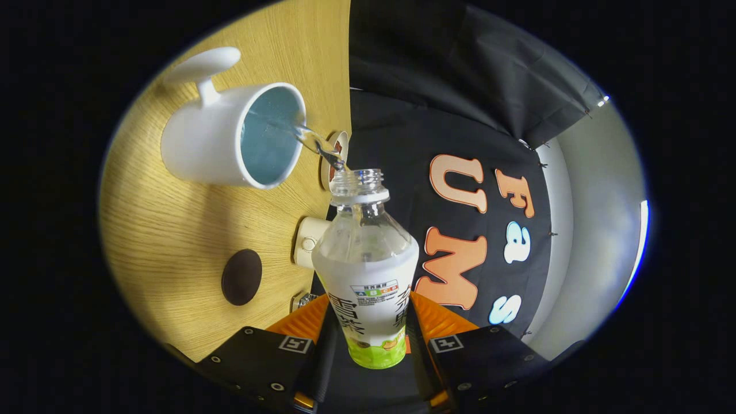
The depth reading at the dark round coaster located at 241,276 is 8 inches.
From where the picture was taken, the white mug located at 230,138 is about 2 inches away.
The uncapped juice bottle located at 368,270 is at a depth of 3 inches.
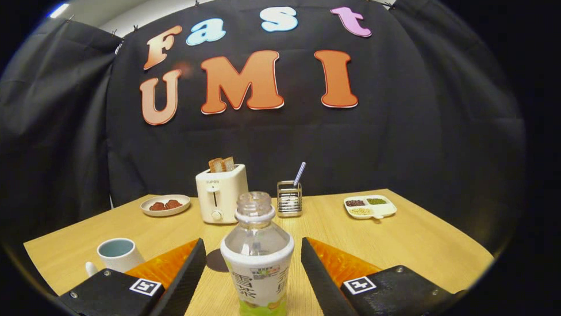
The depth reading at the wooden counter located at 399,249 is 12 inches.
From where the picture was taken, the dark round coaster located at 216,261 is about 12 inches away.
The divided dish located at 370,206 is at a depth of 20 inches.
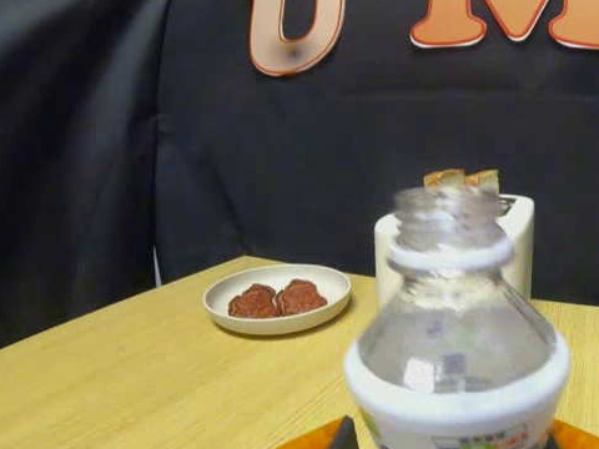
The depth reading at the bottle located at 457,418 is 3 inches.
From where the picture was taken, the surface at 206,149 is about 34 inches away.
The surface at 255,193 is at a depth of 31 inches.
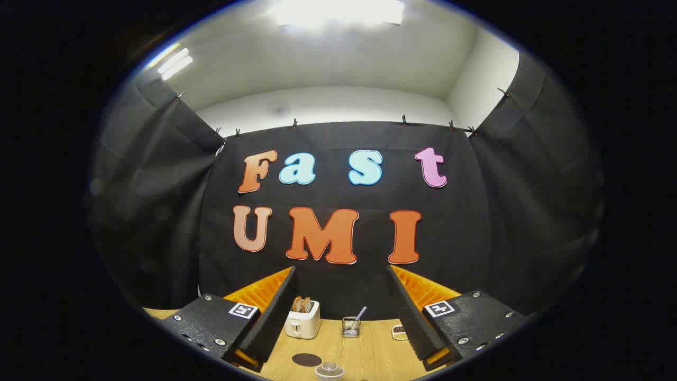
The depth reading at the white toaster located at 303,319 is 17 inches.
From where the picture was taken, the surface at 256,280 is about 29 inches away.
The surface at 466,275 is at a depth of 24 inches.
